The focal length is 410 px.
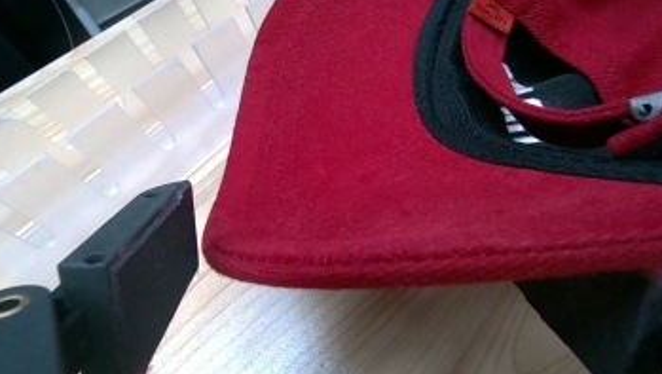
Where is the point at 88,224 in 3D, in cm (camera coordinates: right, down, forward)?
(-13.9, 2.2, 22.9)

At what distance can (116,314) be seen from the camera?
66 mm

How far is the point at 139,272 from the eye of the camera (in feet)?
0.24

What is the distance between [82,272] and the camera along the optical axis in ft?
0.21

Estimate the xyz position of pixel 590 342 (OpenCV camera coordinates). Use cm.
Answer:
(4.6, 2.7, 7.4)

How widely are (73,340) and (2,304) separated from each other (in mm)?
12

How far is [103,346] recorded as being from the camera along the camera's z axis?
66 mm

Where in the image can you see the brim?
(439, 190)

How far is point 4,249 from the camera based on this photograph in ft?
0.65

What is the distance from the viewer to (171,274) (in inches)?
3.34

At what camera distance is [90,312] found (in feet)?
0.21

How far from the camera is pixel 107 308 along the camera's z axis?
65mm
